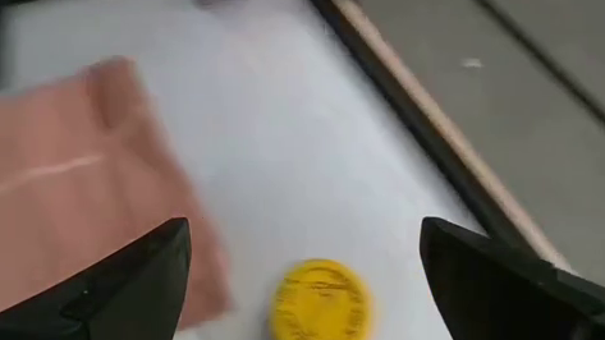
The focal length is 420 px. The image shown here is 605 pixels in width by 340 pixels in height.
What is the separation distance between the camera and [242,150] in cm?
35.5

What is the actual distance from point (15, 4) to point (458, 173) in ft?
1.512

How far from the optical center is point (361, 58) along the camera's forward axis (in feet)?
1.355

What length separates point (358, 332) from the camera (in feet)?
0.630

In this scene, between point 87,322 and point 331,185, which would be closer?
point 87,322

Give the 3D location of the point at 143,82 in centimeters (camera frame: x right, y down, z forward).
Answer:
(-14.8, -8.2, 37.6)

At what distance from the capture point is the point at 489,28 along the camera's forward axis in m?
1.741

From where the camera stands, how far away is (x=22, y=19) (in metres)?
0.394

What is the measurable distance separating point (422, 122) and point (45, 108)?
32.5 centimetres

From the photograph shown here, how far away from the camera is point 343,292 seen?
199 mm

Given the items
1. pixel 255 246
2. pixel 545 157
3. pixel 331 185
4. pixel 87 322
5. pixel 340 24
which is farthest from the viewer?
pixel 545 157

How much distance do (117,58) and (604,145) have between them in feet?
5.507

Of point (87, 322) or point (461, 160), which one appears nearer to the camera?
point (87, 322)

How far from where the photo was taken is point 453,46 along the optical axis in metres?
1.660

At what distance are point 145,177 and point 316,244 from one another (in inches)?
5.71

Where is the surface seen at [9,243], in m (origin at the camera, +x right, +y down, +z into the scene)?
(-0.210, 0.053, 0.281)

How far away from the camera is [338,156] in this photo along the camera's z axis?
36.5cm

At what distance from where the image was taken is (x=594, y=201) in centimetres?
139.4

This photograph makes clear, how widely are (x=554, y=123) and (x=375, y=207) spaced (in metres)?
1.460

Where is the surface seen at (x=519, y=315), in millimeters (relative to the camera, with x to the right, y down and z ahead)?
(37, 25, 74)

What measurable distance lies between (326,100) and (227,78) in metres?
0.097

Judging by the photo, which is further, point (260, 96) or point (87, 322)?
point (260, 96)

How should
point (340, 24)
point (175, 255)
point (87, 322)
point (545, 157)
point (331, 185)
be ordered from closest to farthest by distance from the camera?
1. point (87, 322)
2. point (175, 255)
3. point (331, 185)
4. point (340, 24)
5. point (545, 157)
